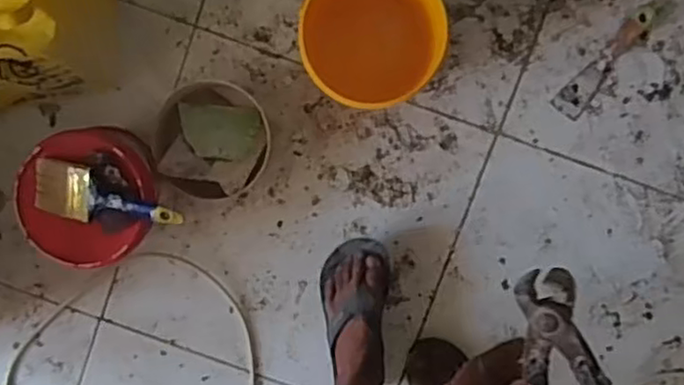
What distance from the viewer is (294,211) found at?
1.073m

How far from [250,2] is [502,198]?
0.490 metres

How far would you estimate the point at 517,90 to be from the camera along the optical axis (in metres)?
1.051

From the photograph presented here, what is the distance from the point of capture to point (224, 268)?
1078mm

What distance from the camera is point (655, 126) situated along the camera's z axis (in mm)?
1055

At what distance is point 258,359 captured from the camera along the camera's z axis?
109.2cm

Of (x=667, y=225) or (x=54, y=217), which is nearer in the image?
(x=54, y=217)

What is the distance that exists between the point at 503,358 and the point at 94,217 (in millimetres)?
596

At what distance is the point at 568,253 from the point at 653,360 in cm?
21.9

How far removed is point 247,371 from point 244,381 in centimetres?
2.0

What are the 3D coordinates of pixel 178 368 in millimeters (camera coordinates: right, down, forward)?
(-269, 288, 1096)

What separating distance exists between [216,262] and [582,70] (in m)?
0.634

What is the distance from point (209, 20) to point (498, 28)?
0.435 meters

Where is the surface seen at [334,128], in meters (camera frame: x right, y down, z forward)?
(-0.012, -0.099, 1.052)

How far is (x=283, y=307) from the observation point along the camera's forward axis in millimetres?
1088

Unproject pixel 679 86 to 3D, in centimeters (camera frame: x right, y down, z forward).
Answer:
(50.1, -15.7, 104.7)

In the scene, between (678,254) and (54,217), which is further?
(678,254)

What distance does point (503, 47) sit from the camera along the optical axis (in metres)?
1.041

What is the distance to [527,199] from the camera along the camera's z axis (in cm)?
107.2

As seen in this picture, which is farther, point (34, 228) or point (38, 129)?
point (38, 129)

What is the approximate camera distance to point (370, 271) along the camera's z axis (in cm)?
99.7
